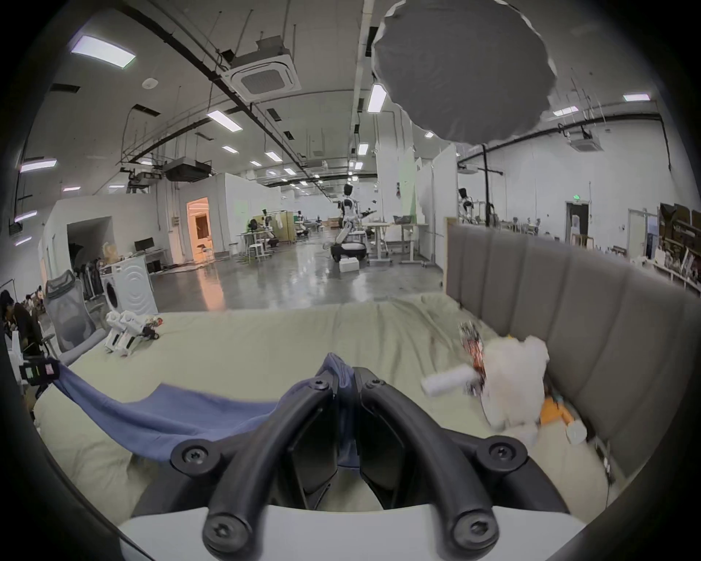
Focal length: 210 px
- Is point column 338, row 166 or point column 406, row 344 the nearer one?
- Point column 406, row 344
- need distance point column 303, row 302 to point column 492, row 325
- 6.6 feet
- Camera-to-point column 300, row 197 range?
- 22.8 feet
